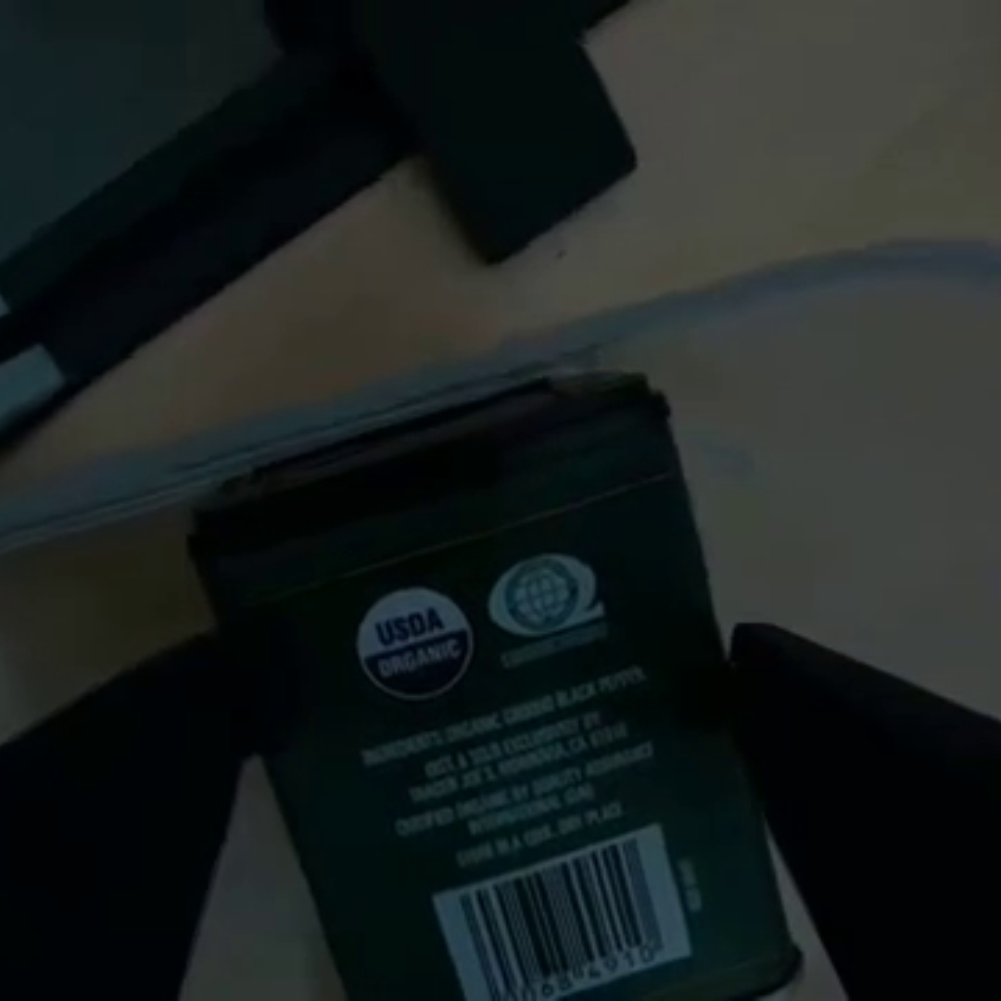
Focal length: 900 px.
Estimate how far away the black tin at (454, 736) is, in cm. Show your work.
Physical size ~ 5.2 cm
Edge pixels: (267, 781), (727, 671)
Size in the image = sqrt((727 - 267)**2 + (781 - 671)**2) = 473 px
Distance from the camera = focal length * physical size / size in the image = 900 * 5.2 / 473 = 9.9 cm
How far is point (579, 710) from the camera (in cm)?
9.7
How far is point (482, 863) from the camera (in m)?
0.10
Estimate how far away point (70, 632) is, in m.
0.13
